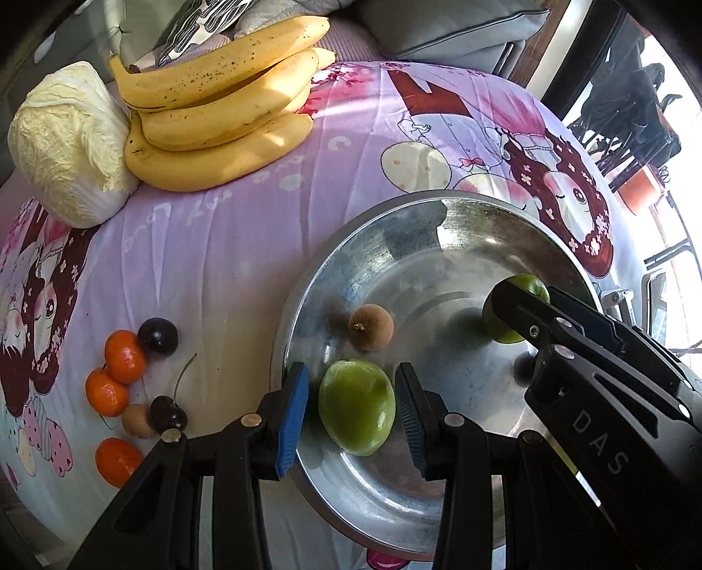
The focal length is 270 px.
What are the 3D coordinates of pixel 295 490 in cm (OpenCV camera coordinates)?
(-3.3, 11.4, 13.1)

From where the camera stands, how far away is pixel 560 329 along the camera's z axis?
7.3 cm

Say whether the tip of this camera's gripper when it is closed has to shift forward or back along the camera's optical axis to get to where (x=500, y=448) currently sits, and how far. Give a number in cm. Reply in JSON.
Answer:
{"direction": "back", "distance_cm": 6.5}

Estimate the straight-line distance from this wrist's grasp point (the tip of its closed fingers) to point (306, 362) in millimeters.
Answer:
25

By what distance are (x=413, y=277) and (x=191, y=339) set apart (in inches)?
6.06

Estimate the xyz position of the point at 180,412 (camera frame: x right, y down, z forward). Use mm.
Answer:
(-107, 70, 136)

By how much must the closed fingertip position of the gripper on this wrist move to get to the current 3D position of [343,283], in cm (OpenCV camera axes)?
(-0.4, -4.5, 2.3)

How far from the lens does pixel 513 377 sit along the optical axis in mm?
157

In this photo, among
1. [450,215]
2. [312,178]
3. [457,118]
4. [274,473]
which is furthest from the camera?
[457,118]

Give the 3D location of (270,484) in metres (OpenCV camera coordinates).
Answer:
(-0.049, 0.111, 0.131)

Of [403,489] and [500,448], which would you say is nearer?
[500,448]

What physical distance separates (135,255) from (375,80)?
0.315 metres

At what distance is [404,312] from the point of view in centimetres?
16.7

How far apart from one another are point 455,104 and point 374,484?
36.8 cm

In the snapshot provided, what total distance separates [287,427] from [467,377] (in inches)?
4.93

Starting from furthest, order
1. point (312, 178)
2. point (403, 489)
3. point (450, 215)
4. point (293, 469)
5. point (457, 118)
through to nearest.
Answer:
point (457, 118), point (312, 178), point (450, 215), point (403, 489), point (293, 469)

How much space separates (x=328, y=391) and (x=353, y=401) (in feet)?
0.046

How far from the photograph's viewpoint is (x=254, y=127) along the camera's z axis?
6.66 inches

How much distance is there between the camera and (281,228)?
176 millimetres

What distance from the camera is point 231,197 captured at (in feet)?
0.610

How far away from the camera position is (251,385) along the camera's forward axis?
0.149 meters

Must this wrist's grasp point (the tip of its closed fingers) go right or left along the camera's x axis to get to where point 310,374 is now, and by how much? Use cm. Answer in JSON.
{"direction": "left", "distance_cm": 2.1}

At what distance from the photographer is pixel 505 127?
0.737 feet

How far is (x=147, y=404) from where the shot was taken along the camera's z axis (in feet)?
0.461

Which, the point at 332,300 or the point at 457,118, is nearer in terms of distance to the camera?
the point at 332,300

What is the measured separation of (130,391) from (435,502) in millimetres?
225

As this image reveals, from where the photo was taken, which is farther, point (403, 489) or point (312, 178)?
point (312, 178)
